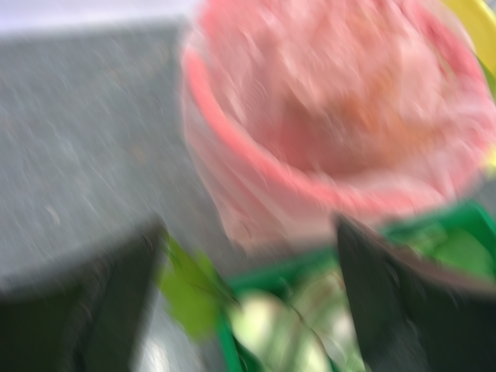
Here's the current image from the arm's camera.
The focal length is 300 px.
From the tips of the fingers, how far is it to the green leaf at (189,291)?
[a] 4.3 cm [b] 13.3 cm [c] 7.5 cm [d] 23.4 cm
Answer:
[b]
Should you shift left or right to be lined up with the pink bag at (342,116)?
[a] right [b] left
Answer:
[a]
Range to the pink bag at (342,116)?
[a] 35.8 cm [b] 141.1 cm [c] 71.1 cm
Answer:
[a]
